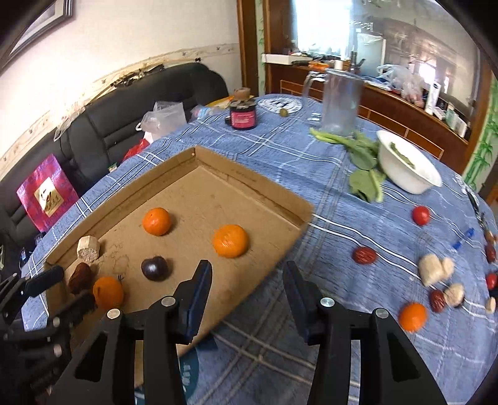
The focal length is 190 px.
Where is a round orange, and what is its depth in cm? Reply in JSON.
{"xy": [230, 239], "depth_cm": 17.6}
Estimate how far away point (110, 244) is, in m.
0.203
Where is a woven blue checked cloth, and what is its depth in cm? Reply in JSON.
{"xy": [261, 362], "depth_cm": 12.5}
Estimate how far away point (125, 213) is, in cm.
23.4
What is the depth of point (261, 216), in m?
0.225
